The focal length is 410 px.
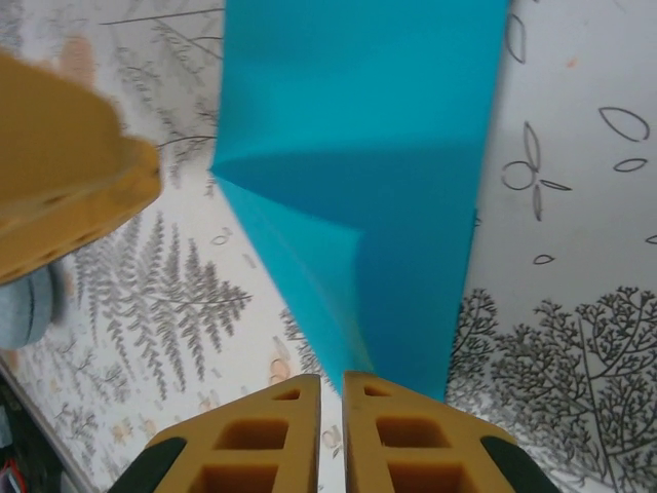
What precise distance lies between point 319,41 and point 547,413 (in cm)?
11.4

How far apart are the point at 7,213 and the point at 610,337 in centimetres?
11.7

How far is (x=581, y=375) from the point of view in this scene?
0.087 meters

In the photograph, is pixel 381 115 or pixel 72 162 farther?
pixel 381 115

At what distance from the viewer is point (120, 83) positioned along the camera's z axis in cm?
18.8

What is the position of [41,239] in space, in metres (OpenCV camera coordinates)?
(-0.078, -0.002, 0.109)

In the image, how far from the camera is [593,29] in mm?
79

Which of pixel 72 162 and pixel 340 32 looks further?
pixel 340 32

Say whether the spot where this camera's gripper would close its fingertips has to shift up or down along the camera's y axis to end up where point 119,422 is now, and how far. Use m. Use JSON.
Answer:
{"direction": "down", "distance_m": 0.069}

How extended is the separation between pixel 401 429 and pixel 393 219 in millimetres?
54

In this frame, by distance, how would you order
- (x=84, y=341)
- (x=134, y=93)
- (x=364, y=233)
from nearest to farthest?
(x=364, y=233) → (x=134, y=93) → (x=84, y=341)

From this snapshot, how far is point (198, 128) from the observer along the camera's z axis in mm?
157

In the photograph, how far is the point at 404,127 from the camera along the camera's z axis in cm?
10.3

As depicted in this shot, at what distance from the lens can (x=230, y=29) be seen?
13.9 centimetres

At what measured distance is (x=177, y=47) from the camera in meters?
0.159

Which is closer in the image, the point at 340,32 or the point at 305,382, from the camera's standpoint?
the point at 305,382

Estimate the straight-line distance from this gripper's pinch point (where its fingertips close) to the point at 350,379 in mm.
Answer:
10

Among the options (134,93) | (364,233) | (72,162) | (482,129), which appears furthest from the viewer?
(134,93)

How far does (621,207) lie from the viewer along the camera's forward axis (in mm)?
80

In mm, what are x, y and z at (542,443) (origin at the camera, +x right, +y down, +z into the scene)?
(50, 46, 94)

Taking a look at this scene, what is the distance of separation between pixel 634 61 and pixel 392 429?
0.082 meters

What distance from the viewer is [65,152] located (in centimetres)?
7.1

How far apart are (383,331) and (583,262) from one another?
0.052 metres

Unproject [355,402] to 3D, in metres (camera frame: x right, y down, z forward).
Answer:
(0.005, 0.029, 0.076)

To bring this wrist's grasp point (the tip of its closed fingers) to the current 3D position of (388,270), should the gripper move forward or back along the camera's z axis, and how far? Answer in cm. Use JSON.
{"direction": "forward", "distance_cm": 1.7}

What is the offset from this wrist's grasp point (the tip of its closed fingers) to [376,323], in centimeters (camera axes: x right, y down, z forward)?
(1.3, -1.2, 2.1)

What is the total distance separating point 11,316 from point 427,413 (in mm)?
264
